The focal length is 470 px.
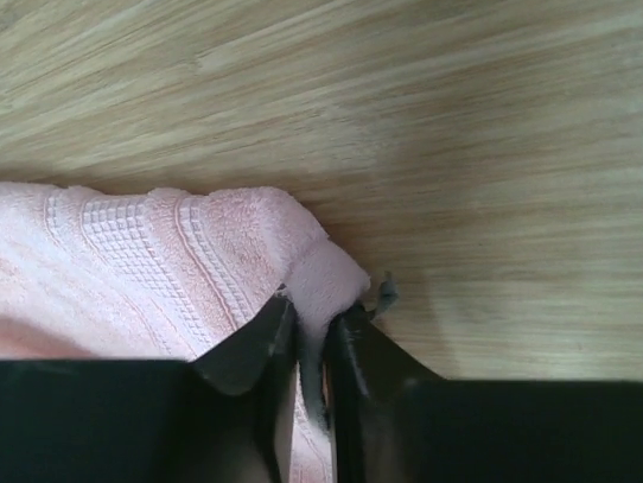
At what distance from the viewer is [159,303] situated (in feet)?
0.594

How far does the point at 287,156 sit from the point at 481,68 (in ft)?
0.185

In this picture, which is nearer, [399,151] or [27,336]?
[399,151]

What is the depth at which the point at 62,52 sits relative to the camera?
0.482 feet

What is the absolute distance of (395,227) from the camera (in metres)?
0.129

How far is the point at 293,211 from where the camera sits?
0.133 m

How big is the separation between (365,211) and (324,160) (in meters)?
0.018

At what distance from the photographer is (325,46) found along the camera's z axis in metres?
0.110

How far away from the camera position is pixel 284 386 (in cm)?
9.2

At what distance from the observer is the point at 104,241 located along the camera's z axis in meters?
0.168

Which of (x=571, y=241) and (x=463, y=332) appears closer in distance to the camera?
(x=571, y=241)

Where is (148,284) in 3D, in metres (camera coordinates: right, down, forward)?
(-0.065, 0.016, 0.174)

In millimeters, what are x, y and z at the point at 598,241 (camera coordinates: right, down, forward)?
(64, 0, 107)

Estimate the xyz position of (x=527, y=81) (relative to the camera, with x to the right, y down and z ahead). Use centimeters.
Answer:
(4.3, -3.3, 9.6)

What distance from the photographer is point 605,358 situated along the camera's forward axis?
0.402 feet

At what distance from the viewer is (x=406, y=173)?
11.9 centimetres

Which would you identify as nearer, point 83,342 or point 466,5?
point 466,5

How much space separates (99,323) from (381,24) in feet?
0.624

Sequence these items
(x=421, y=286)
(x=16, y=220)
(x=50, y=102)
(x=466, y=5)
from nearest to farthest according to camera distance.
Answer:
(x=466, y=5), (x=421, y=286), (x=50, y=102), (x=16, y=220)

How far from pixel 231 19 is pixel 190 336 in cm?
12.1

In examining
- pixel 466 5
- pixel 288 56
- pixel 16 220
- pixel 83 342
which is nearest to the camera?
pixel 466 5

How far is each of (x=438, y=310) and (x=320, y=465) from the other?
0.356 feet

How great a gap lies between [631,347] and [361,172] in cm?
8.2
